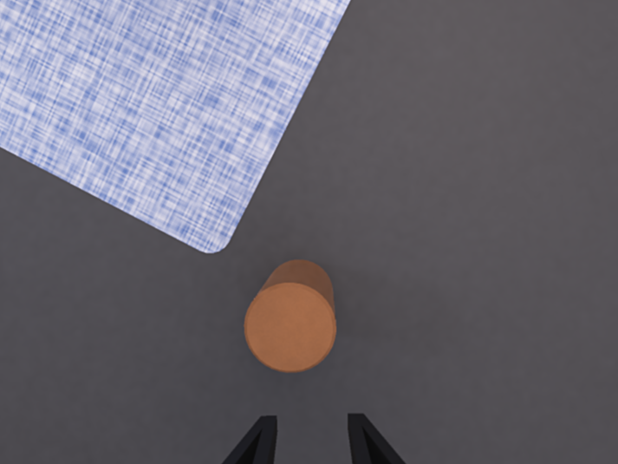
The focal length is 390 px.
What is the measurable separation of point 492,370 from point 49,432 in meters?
0.262

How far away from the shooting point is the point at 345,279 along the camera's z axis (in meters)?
0.219

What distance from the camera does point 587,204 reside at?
0.210 meters

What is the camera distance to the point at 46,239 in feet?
0.734

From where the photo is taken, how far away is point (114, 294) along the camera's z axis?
0.738 ft

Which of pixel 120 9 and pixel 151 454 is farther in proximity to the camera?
pixel 151 454

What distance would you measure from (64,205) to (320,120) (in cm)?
15.2

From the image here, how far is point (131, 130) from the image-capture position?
0.710 ft

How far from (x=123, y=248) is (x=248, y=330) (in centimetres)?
10.7

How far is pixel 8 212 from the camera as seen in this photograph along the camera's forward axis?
0.223m

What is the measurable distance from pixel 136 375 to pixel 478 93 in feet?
0.815

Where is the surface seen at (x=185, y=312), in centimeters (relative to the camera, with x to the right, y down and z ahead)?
(-7.1, 4.6, 22.4)

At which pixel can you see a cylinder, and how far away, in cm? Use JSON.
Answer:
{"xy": [292, 317], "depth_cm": 15.8}

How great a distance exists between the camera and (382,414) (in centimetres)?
22.5

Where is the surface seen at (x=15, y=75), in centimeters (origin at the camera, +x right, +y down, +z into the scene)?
(-16.2, -8.7, 21.6)

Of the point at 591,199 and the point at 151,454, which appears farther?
the point at 151,454

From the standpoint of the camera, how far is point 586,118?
0.207 m
